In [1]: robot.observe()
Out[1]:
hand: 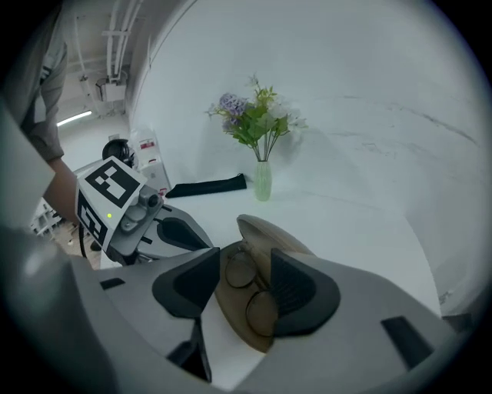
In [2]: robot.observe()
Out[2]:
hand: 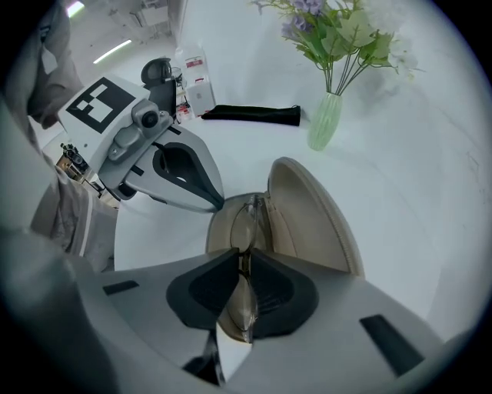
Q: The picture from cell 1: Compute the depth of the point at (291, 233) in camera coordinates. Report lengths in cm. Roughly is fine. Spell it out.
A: Twenty-five centimetres.
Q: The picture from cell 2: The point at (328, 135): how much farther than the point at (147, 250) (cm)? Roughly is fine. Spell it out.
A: Five centimetres.
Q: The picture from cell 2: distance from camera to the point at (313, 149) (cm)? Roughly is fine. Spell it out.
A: Twenty-four centimetres.
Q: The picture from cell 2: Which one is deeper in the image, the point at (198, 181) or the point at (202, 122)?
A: The point at (202, 122).
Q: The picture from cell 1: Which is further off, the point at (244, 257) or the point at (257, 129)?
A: The point at (257, 129).
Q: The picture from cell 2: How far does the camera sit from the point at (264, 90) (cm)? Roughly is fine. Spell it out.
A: Forty-one centimetres.
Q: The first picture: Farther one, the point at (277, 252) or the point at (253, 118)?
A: The point at (253, 118).
